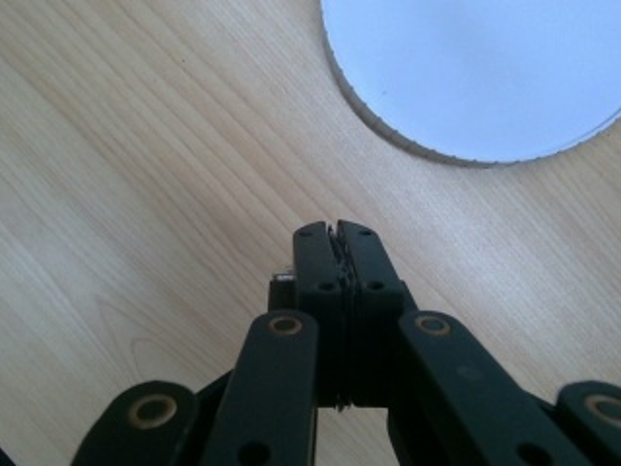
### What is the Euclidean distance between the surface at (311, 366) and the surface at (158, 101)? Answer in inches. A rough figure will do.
8 in.

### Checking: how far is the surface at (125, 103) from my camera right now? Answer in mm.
221 mm.

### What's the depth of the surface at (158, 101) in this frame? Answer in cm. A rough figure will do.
22 cm.

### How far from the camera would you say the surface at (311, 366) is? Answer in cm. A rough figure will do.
6 cm.

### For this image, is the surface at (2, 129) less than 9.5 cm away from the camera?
No.

